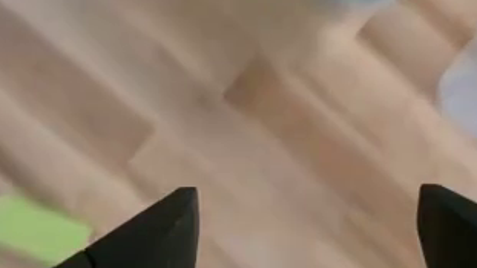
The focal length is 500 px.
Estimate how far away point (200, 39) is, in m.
0.341
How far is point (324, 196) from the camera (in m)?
0.354
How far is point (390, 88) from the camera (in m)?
0.360
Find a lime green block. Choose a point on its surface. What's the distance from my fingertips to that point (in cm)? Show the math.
Where the fingertips would meet: at (314, 205), depth ≈ 10.9 cm
Lime green block: at (28, 228), depth ≈ 31.3 cm
Forward = object depth - fingertip depth = 31.3 - 10.9 = 20.4 cm
Right of the fingertips ≈ -16.2 cm
Down from the fingertips ≈ 5.0 cm
Total distance = √(forward² + right² + down²) = √(20.4² + (-16.2)² + 5.0²) = 26.5 cm
